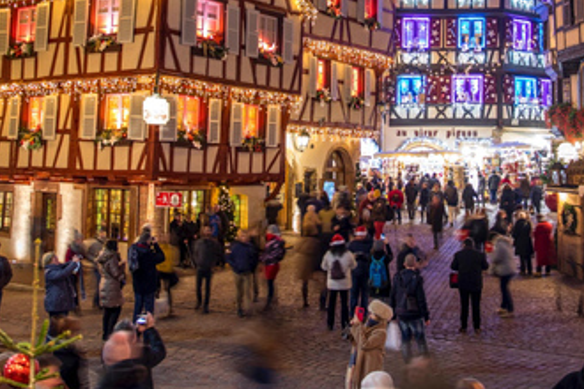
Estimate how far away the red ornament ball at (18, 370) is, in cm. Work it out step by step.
Opposite edges: (8, 357), (37, 372)
Physical size: about 25.6 cm
Apparent size = sqrt((37 - 8)^2 + (372 - 357)^2) = 33 px
Focal length: about 760 px
Distance = focal length * physical size / apparent size = 760 * 25.6 / 33 = 589.6 cm
